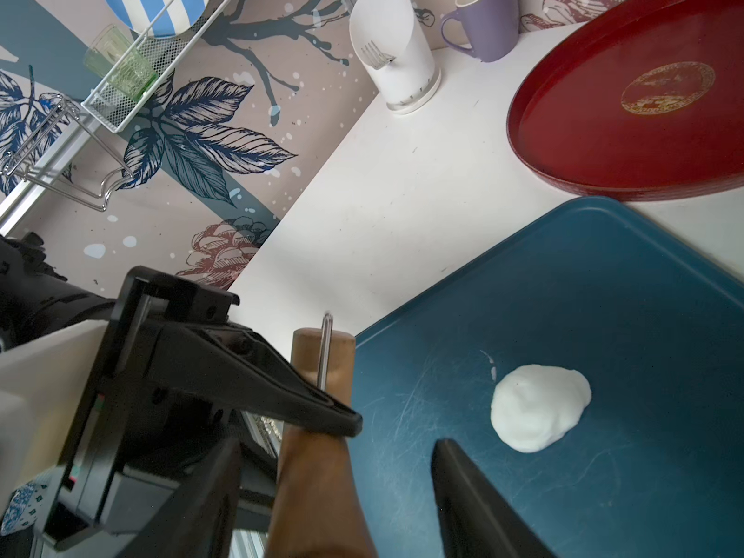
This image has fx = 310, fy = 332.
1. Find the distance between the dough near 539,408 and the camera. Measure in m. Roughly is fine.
0.26 m
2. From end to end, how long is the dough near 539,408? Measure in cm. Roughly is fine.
8 cm
